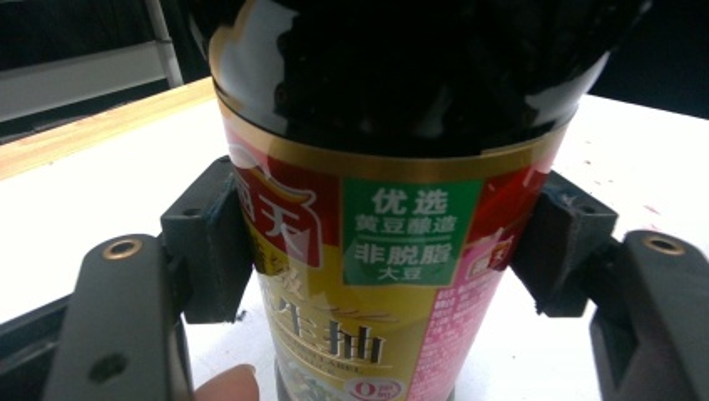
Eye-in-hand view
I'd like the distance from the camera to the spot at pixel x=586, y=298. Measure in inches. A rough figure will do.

About 3 in

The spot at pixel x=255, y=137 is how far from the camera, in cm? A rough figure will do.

About 6 cm

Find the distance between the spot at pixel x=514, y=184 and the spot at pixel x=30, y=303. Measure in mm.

About 221 mm

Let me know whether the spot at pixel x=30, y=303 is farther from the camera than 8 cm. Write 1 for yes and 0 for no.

1

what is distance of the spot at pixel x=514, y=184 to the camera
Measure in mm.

About 61 mm

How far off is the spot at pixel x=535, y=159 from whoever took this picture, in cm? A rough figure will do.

About 6 cm

